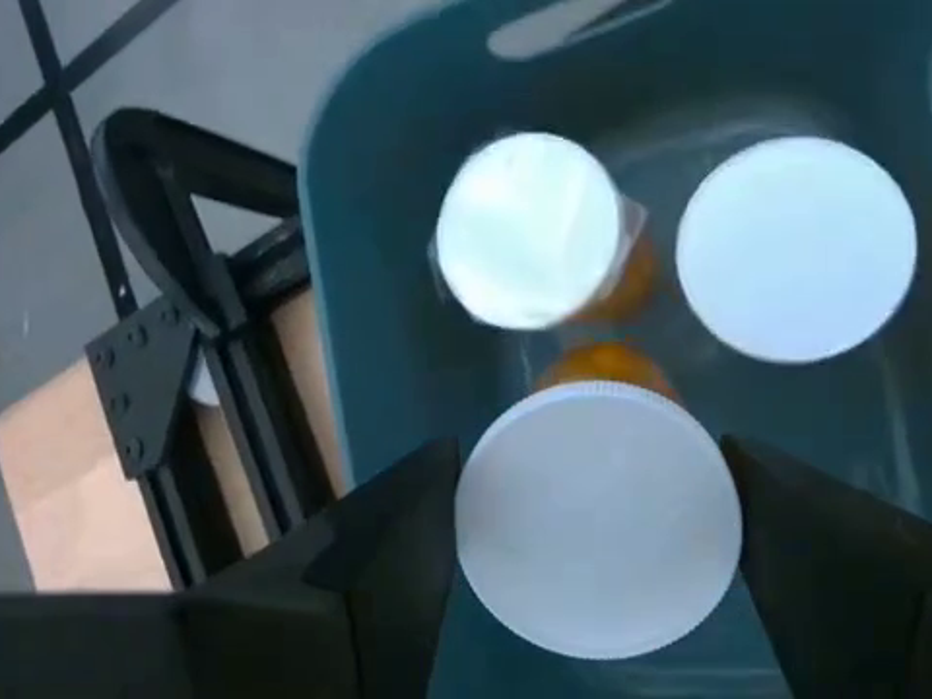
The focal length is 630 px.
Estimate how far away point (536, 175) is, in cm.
13.8
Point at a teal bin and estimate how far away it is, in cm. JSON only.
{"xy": [680, 78], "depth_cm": 17.4}
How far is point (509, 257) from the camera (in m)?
0.141
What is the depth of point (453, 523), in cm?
9.7
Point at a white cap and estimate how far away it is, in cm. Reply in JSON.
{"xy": [599, 525], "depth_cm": 9.8}
